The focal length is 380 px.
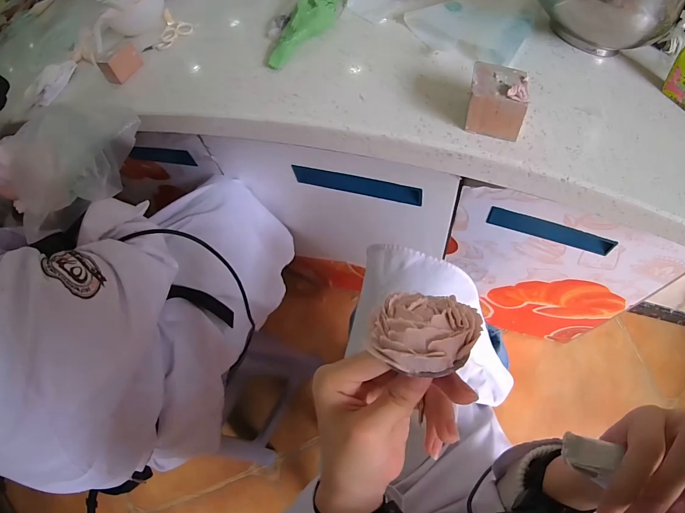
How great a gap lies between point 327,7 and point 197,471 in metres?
1.147

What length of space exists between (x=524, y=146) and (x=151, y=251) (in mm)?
409

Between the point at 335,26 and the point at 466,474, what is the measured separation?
0.590 meters

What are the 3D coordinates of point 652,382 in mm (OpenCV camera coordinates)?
(984, 394, 843)

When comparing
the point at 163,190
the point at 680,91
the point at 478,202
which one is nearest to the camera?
the point at 680,91

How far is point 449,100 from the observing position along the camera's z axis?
0.340 metres

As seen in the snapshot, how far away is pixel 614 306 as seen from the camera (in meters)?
0.645

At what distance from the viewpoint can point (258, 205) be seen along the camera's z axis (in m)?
0.721

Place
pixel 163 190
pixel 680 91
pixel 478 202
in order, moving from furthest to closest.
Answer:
pixel 163 190
pixel 478 202
pixel 680 91

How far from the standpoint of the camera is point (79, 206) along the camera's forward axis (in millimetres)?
321

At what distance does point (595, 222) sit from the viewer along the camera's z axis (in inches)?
17.68

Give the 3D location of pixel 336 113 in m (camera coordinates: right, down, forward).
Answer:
(-0.007, -0.142, 0.354)

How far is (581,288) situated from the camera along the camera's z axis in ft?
2.129

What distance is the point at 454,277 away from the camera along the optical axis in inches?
16.92

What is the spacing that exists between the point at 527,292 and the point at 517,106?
0.572 metres

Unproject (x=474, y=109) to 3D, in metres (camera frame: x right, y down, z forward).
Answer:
(0.113, -0.131, 0.298)

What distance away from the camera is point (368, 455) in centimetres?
19.7

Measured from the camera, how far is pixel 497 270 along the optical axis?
0.705m

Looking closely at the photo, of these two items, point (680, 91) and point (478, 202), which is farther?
point (478, 202)

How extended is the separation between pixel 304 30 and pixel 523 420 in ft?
3.513

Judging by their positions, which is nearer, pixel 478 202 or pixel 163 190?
pixel 478 202

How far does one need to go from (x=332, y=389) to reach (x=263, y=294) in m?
0.471
